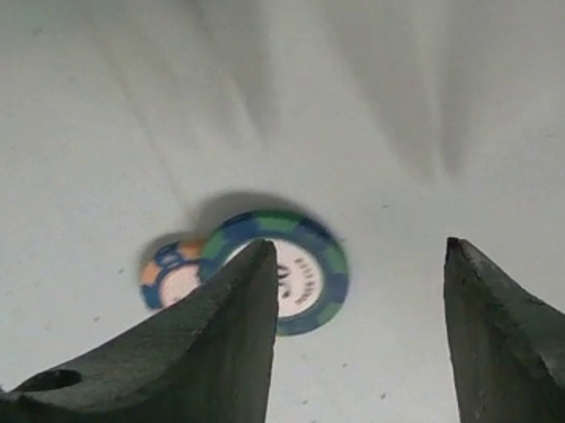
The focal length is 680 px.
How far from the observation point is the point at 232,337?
0.315ft

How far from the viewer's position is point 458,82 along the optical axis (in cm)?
13.9

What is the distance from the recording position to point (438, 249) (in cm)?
16.7

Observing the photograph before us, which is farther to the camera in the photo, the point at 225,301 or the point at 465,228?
the point at 465,228

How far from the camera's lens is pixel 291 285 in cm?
18.4

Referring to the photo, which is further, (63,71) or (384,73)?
(63,71)

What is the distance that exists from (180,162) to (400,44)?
6.4 cm

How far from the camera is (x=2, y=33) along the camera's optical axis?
16.1 centimetres

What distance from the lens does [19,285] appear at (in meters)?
0.217

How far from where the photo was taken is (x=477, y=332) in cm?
10.1

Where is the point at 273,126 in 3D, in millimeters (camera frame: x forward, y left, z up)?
(158, 2, 20)

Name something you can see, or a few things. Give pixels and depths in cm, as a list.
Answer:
- orange chip (167, 275): 19.4 cm
- green-rimmed chip (296, 271): 18.0 cm

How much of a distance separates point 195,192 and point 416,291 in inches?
2.48

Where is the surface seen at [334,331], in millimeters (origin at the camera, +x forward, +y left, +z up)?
(195, -15, -34)

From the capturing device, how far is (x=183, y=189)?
6.95 inches

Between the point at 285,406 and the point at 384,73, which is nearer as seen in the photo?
the point at 384,73

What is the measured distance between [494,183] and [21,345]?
0.165 m

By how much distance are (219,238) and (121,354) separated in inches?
3.65
